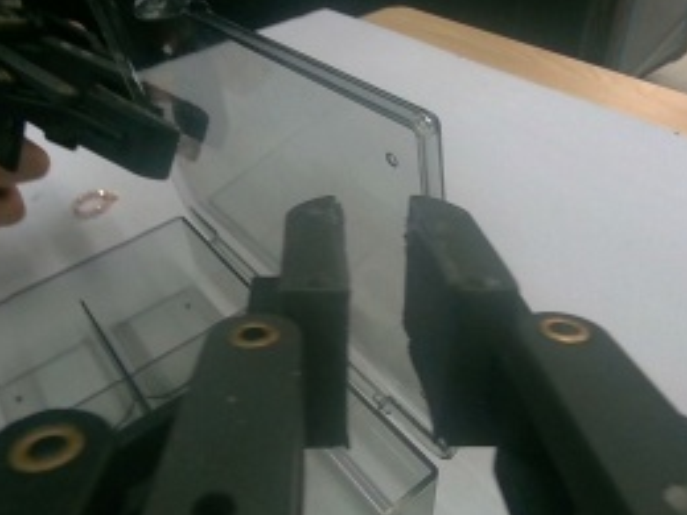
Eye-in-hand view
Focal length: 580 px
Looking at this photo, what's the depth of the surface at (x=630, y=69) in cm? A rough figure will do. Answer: 167 cm.
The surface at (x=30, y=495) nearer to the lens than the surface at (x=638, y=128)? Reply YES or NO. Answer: YES.
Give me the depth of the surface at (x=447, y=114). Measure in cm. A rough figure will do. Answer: 44 cm.
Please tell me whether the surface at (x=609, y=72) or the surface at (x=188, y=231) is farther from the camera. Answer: The surface at (x=609, y=72).
